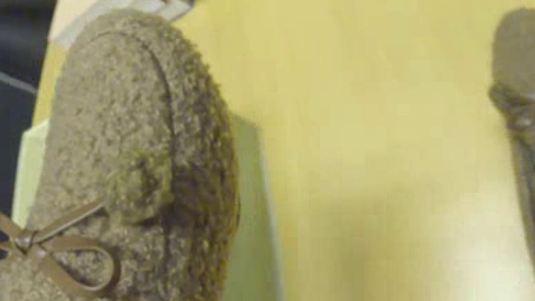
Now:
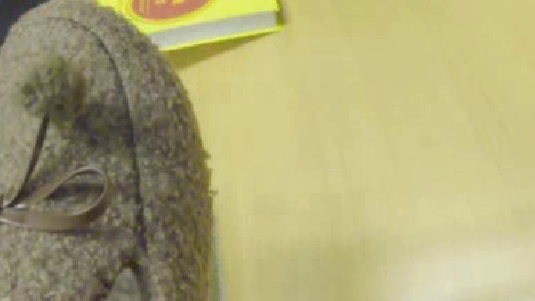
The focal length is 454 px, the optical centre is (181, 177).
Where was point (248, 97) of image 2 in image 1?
[288, 9]
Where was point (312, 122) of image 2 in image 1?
[354, 33]
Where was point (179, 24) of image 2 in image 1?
out of view
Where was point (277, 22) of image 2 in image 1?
out of view
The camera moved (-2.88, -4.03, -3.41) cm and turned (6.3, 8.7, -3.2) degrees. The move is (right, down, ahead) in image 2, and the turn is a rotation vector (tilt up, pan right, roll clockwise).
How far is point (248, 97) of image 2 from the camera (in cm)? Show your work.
In image 1: (288, 9)
Lens distortion: too large to triangulate
Depth by eye ≈ 55.4 cm
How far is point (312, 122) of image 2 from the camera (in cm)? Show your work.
In image 1: (354, 33)
Lens distortion: too large to triangulate
Depth by eye ≈ 48.1 cm
